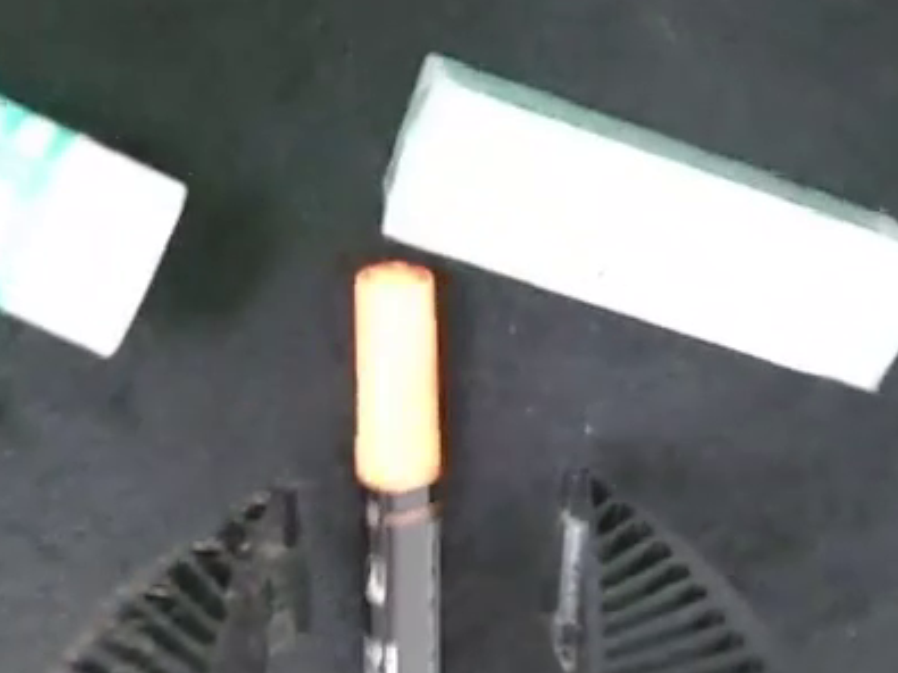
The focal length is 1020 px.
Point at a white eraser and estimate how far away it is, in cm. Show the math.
Location: (539, 189)
Endpoints: (632, 317), (693, 148)
Size in pixels = √((693 - 632)² + (317 - 148)²) = 180 px
True size ≈ 1.9 cm
Distance = focal length × true size / size in pixels = 1020 × 1.9 / 180 = 10.8 cm
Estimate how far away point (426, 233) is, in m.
0.108
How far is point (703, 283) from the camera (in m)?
0.111
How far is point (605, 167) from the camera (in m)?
0.106
